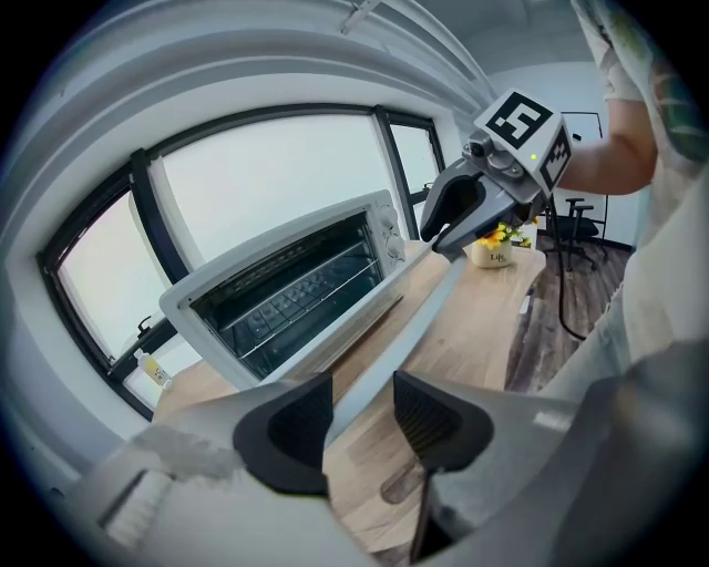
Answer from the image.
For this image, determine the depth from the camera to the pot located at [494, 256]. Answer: 39.1 centimetres
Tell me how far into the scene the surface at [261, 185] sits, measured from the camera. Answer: 81.1 centimetres
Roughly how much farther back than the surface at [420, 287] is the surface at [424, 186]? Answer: 109.6 centimetres
